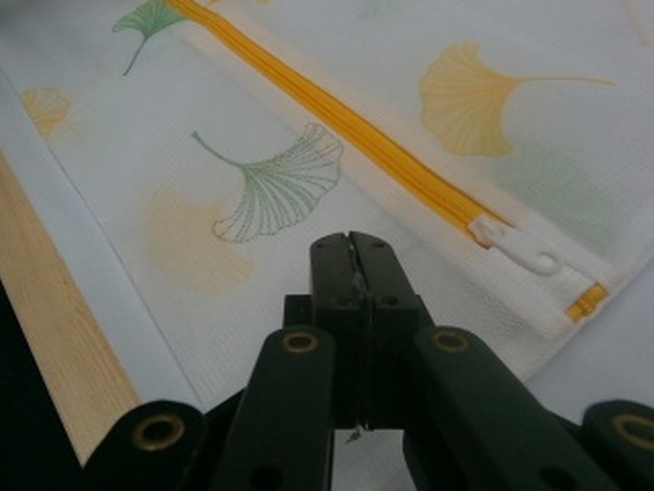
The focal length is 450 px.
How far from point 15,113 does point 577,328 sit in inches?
9.91

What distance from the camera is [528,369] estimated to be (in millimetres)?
113

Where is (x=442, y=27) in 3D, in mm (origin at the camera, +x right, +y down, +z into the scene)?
(46, -87, 179)

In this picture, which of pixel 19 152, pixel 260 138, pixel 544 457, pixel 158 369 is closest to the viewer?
pixel 544 457

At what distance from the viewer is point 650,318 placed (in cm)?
11.5

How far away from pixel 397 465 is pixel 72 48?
0.818ft

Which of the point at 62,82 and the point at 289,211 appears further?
the point at 62,82

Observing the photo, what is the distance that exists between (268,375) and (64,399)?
0.435 ft

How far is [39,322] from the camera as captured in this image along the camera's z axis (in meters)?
0.17

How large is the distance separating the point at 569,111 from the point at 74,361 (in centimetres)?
19.3

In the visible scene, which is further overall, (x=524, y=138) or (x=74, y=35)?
(x=74, y=35)

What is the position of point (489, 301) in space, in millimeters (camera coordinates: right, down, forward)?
(44, 15, 123)

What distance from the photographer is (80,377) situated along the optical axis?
0.16 meters

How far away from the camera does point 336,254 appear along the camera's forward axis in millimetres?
94

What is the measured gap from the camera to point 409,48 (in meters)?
0.18

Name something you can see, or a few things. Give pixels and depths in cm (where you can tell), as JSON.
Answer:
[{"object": "yellow zipper", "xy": [338, 113], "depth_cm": 16.7}, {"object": "mesh bag", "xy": [287, 185]}]

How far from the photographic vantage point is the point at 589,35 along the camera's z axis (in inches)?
6.38

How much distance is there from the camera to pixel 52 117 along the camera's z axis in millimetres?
203
